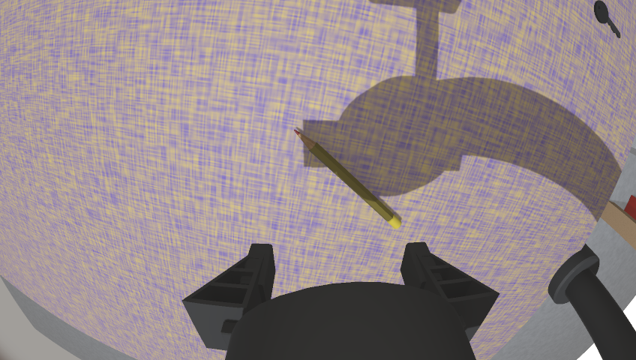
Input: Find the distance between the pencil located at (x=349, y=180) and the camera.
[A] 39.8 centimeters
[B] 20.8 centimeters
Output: [B] 20.8 centimeters
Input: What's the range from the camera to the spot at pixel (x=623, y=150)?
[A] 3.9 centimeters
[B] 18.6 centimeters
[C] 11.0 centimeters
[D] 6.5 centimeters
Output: [B] 18.6 centimeters
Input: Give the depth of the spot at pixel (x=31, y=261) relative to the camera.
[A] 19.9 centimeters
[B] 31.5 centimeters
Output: [B] 31.5 centimeters
